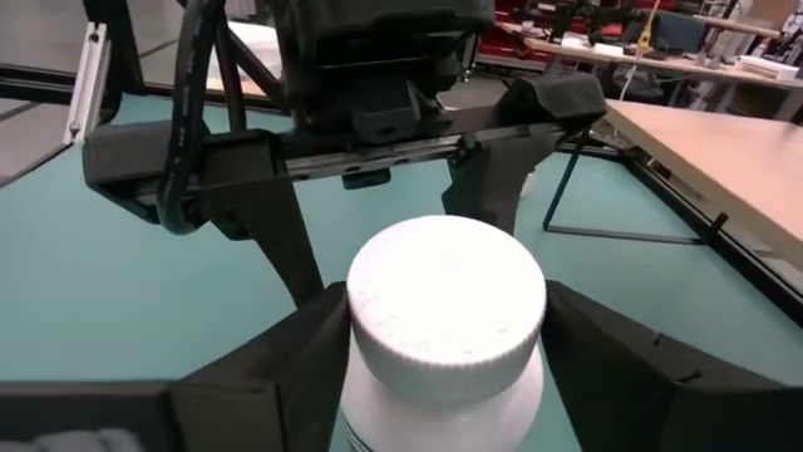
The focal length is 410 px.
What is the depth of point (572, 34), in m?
2.274
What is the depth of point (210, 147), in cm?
13.4
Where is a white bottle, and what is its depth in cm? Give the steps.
Position in the image: (444, 384)
Endpoints: (352, 332), (535, 338)
Apparent size = √((535 - 352)² + (338 - 332)²) = 183 px
Physical size ≈ 4.2 cm
Distance from the camera = focal length · physical size / apparent size = 410 · 4.2 / 183 = 9.4 cm
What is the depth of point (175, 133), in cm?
11.8
